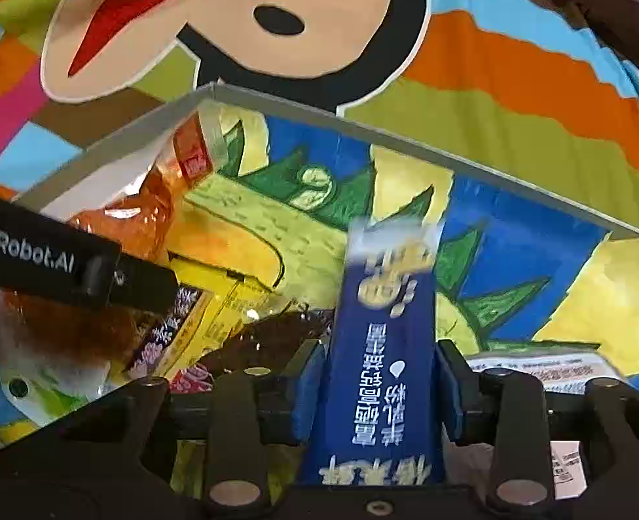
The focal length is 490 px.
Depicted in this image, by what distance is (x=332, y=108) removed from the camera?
0.34 metres

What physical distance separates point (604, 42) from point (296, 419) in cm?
49.6

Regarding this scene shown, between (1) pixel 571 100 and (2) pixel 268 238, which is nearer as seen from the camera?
(2) pixel 268 238

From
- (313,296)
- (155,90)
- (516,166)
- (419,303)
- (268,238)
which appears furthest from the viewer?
(155,90)

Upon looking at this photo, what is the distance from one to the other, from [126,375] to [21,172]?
0.17 m

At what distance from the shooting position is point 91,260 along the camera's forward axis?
115mm

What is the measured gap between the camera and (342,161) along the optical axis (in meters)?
0.30

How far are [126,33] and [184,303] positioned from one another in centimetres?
25.7

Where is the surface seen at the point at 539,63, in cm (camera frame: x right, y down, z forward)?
(17.6, -15.9, 34.6)

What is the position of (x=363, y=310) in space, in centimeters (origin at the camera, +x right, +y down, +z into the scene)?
(1.3, 1.6, 15.1)

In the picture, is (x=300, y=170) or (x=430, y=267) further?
(x=300, y=170)

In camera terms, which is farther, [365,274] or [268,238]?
[268,238]

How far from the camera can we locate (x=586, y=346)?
21.6 centimetres

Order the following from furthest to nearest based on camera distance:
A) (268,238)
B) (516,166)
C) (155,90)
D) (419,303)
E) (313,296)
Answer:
(155,90)
(516,166)
(268,238)
(313,296)
(419,303)

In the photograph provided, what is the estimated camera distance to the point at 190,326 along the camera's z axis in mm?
191

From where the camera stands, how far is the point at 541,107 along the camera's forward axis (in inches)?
12.67

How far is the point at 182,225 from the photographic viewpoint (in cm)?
25.3

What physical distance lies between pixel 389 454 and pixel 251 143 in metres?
0.24

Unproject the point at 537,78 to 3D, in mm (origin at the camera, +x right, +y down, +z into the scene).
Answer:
(168, -142, 337)

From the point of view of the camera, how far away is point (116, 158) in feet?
0.87

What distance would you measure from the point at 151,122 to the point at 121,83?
0.234ft

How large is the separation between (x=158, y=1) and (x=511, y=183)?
315 millimetres

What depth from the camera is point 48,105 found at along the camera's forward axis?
297mm
